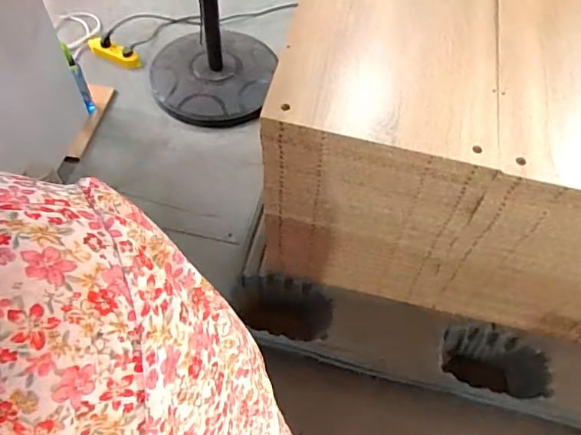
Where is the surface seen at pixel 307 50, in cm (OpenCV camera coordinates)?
(2.8, -27.0, 79.4)

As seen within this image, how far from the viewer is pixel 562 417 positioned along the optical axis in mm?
1018

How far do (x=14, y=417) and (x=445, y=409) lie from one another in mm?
1145

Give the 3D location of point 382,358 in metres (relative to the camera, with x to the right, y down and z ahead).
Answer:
(0.196, 0.300, 1.041)

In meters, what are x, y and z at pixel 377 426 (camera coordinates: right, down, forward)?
(0.200, 0.480, 1.128)

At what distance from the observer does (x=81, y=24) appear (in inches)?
66.15

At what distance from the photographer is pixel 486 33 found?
84.2 centimetres

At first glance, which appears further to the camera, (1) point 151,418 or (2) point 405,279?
(2) point 405,279

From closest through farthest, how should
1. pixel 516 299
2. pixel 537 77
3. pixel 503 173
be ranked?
pixel 503 173 → pixel 537 77 → pixel 516 299

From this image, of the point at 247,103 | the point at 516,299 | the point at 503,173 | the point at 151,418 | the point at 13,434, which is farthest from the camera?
the point at 247,103

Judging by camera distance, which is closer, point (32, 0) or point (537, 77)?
point (537, 77)

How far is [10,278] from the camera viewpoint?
0.150 metres

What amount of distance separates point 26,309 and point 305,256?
89.8cm

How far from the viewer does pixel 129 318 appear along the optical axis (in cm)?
17.3

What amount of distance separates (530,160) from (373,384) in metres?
0.668

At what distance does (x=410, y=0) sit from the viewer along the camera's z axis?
867 millimetres

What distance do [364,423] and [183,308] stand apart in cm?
106.0

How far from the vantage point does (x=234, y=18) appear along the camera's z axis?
1.791 metres

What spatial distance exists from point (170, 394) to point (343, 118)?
590mm

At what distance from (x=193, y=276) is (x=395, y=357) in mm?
917

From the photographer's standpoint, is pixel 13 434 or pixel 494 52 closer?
pixel 13 434

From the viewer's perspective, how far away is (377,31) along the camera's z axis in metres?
0.818

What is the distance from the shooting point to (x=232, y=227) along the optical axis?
1383mm
